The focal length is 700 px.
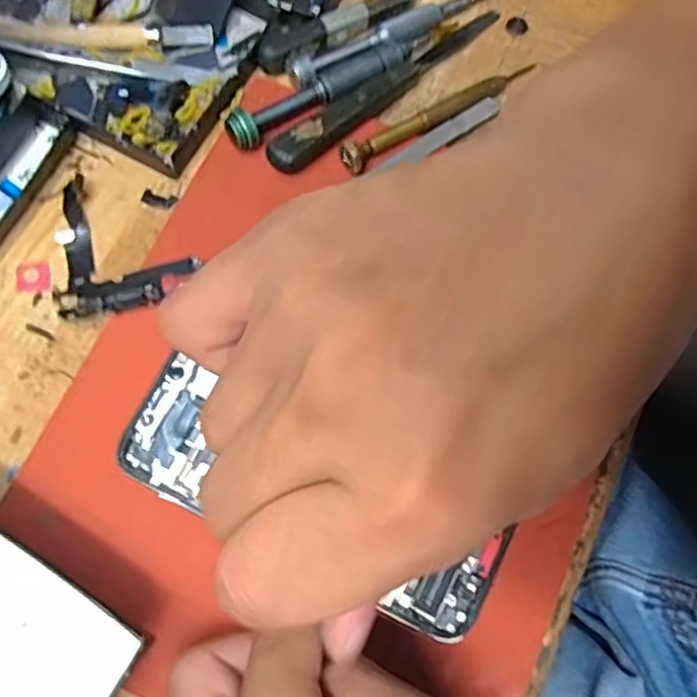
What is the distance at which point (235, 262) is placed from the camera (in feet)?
0.527

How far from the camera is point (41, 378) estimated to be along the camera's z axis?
0.941ft

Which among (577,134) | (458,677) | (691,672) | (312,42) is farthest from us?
(691,672)

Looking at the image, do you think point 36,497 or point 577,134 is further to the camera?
point 36,497

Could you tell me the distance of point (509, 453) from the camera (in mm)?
129

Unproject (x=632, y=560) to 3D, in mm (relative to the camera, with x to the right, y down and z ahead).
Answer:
(172, 128, 425)

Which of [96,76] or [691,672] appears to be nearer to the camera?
[96,76]

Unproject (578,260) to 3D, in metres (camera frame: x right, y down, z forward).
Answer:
(0.046, -0.017, 0.139)

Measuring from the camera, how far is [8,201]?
0.310m

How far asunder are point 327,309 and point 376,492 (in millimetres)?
36

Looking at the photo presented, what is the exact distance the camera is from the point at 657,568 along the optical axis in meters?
0.417

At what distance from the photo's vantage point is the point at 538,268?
0.138 metres

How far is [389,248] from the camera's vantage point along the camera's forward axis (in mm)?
143

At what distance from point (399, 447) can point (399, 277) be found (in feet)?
0.112

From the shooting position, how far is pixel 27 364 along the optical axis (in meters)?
0.288

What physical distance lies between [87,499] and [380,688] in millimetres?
134

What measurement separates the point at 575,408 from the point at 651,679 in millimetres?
320

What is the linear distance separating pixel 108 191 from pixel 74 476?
0.421 feet

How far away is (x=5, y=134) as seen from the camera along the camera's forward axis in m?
0.308

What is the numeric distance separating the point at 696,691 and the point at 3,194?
426 millimetres

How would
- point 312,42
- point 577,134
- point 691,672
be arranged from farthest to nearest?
point 691,672 > point 312,42 > point 577,134

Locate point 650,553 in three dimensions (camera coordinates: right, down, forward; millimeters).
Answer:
(182, 124, 423)

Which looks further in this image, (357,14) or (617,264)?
(357,14)
